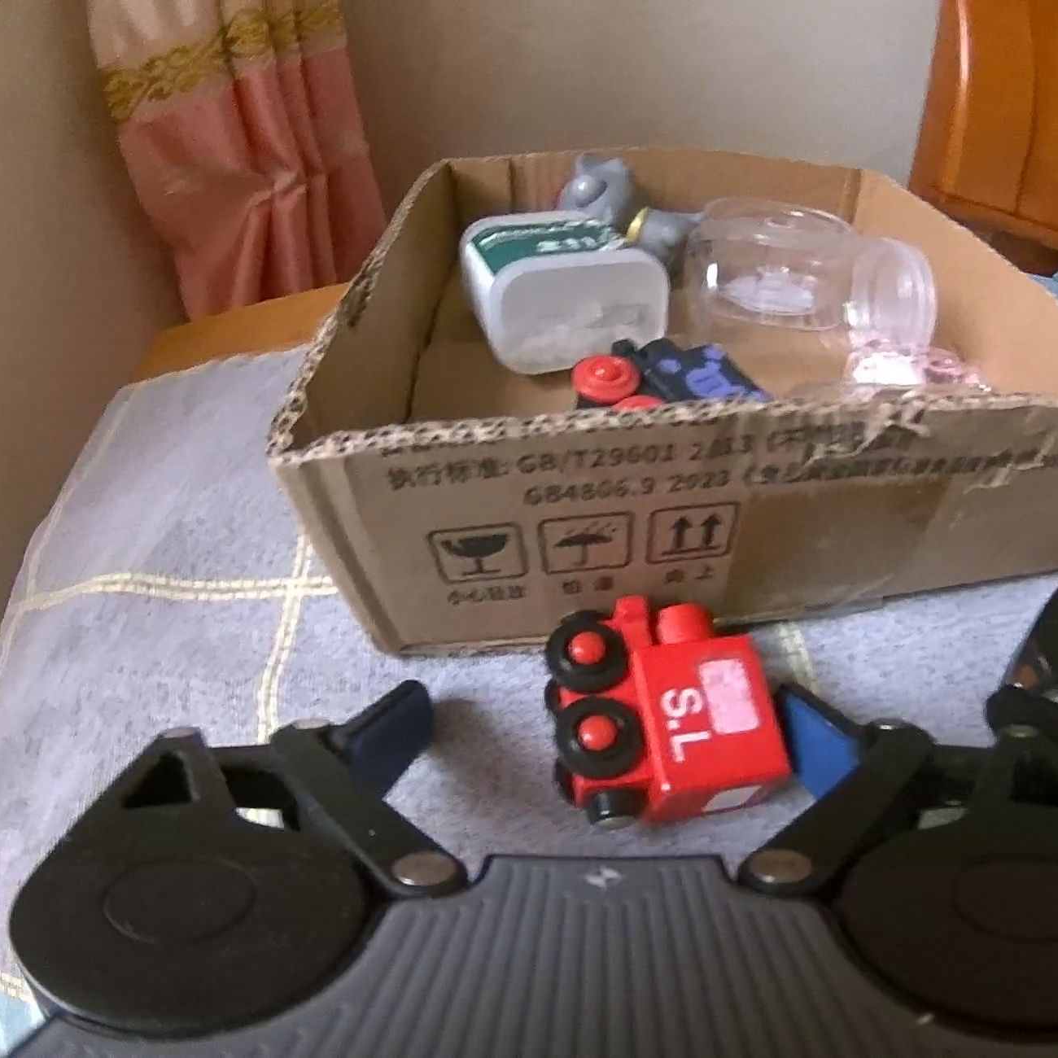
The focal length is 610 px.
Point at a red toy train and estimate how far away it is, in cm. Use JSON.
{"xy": [661, 706], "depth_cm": 12.8}
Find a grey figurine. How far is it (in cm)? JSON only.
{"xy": [602, 189], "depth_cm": 24.7}
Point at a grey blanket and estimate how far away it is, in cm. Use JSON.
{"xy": [172, 596], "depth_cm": 17.0}
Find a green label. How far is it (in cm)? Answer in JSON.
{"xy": [503, 244], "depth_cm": 19.7}
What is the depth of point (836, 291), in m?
0.251
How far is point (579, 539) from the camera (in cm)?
13.2
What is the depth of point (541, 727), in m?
0.152
